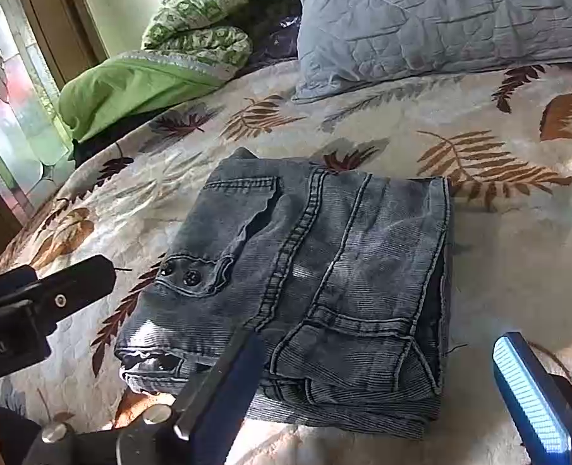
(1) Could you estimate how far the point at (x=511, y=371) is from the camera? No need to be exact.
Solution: 8 centimeters
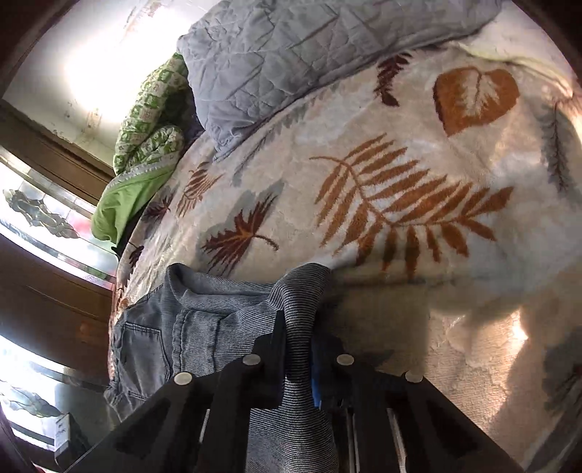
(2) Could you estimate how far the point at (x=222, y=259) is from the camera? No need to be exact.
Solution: 24 centimeters
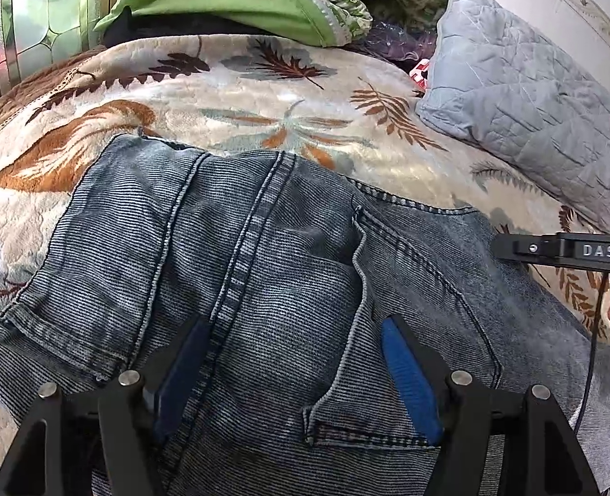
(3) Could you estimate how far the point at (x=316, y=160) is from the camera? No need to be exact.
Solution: 25 centimeters
